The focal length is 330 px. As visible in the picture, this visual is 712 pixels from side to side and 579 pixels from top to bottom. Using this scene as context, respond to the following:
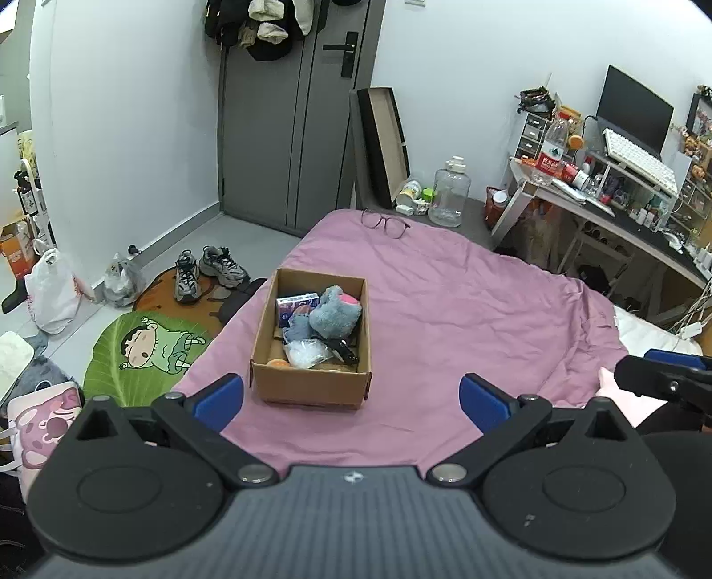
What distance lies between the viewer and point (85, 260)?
3.324 feet

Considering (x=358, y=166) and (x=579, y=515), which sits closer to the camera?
(x=579, y=515)

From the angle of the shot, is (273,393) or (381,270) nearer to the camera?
(273,393)

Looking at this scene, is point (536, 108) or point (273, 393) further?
point (536, 108)

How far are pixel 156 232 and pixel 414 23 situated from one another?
4.772 ft

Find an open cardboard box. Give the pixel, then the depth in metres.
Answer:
[312,383], 0.415 metres

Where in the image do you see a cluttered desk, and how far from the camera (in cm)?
[623, 192], 89.7 cm

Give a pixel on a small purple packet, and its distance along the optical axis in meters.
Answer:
(296,305), 0.544 meters

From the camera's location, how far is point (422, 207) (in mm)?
1067

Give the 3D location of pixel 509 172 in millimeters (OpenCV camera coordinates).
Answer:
(618, -486, 1133)

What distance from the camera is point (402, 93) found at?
114.0cm

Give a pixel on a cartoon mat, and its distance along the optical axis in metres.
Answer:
[147, 348], 0.995 metres

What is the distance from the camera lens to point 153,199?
1.268m

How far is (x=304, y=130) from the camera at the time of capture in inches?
53.91

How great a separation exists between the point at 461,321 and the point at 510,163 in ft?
2.617

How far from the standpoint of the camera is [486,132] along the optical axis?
1.116 meters

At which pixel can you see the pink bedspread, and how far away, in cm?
(445, 312), 65.5 cm

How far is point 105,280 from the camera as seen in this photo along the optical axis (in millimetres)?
1059

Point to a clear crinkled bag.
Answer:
(307,352)

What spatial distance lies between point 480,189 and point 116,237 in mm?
1560

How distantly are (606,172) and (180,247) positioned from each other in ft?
6.047

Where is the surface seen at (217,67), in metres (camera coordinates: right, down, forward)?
(-0.662, -1.127, 1.243)

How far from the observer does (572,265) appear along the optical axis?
116.9 centimetres
